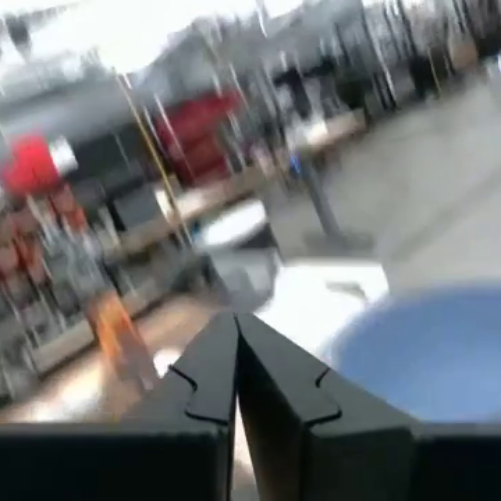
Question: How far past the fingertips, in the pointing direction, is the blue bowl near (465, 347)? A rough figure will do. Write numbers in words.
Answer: eight inches

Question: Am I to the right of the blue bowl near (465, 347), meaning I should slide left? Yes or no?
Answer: no

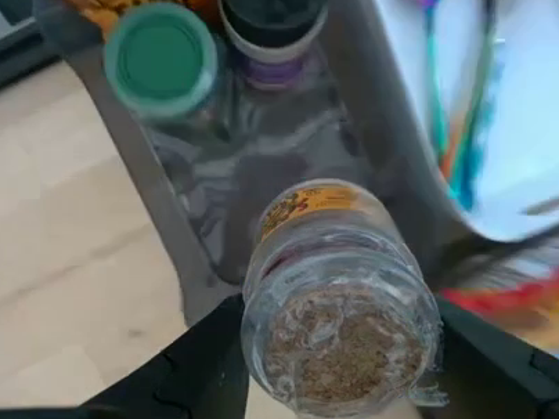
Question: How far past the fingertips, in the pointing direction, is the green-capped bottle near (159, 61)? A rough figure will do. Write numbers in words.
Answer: four inches

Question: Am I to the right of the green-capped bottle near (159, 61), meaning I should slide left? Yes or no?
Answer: yes

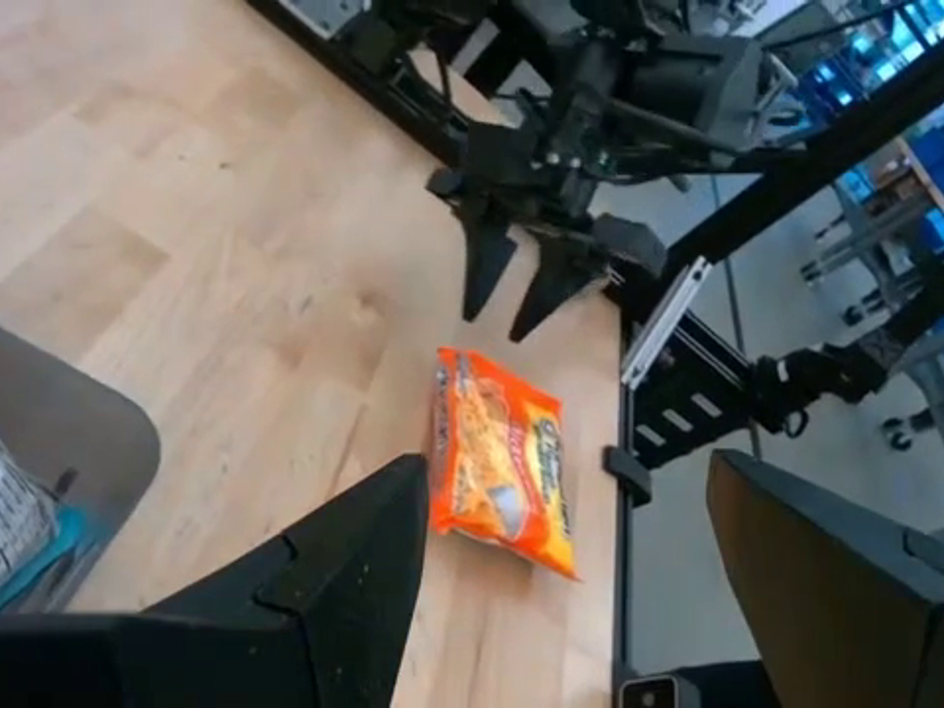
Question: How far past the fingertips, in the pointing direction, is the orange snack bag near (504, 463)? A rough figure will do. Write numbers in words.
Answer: ten inches

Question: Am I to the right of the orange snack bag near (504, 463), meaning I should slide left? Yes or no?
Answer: yes

